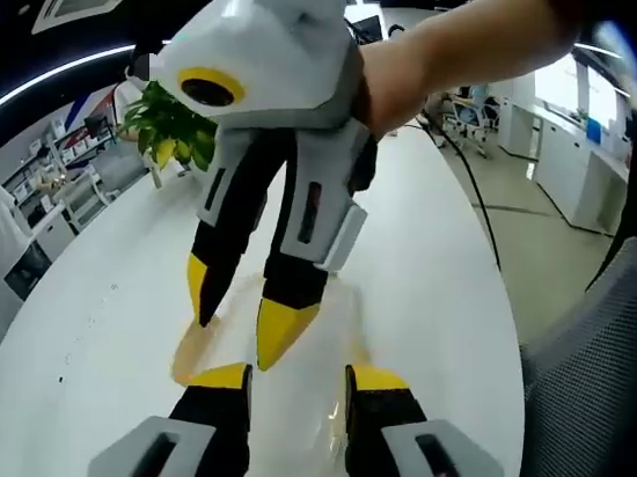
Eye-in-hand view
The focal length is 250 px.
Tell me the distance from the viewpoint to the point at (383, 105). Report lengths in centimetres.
11.3 centimetres
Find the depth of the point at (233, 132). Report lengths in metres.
0.132 metres
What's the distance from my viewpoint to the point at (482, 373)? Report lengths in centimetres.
16.5 centimetres
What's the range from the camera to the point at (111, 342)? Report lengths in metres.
0.234 metres
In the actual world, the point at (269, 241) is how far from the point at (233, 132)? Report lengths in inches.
9.5 inches
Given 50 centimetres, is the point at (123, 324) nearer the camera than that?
yes
